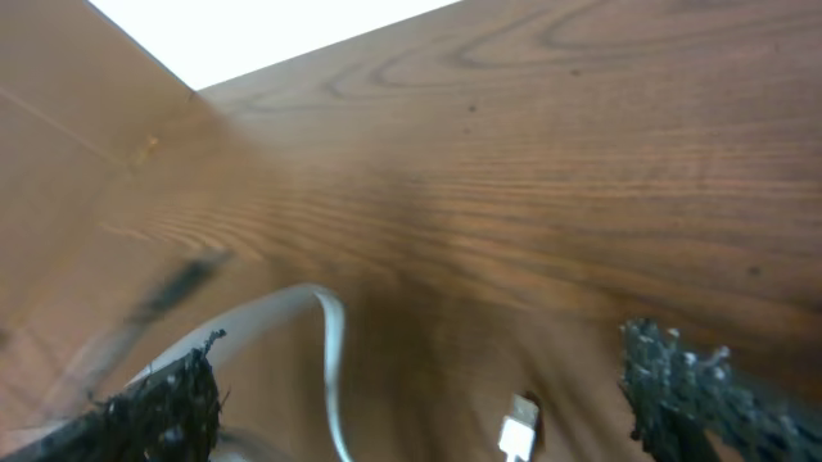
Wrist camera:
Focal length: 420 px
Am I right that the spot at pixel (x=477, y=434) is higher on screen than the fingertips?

no

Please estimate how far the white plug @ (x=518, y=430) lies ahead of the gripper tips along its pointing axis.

approximately 7.2 centimeters

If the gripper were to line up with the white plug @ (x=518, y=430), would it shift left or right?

right

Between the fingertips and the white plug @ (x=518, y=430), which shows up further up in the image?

the fingertips

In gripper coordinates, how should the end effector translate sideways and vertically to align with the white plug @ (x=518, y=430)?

right 5.4 centimeters / down 10.2 centimeters

